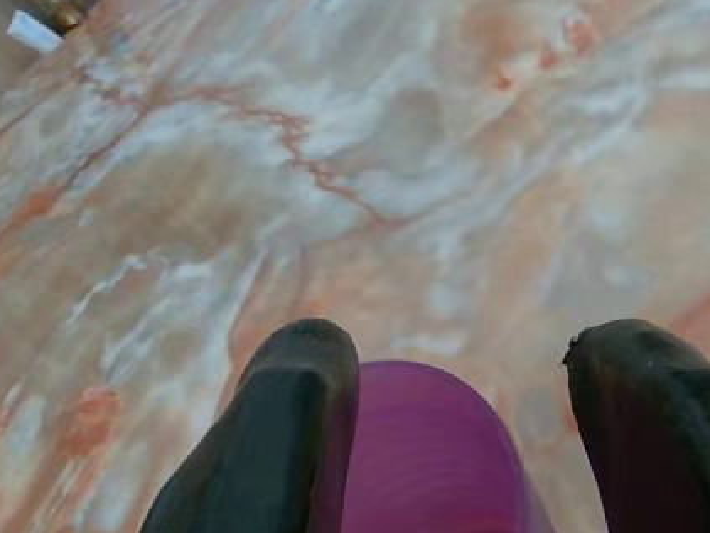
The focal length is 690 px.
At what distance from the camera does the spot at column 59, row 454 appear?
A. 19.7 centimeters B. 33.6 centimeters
B
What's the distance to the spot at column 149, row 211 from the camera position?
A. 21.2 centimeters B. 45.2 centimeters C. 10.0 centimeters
B
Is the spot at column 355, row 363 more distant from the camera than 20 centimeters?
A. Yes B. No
B
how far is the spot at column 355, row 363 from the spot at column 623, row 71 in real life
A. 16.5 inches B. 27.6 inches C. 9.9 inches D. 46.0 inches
C
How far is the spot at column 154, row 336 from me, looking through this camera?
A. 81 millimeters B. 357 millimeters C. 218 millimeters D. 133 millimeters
B
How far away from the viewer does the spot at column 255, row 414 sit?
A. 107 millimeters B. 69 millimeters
B
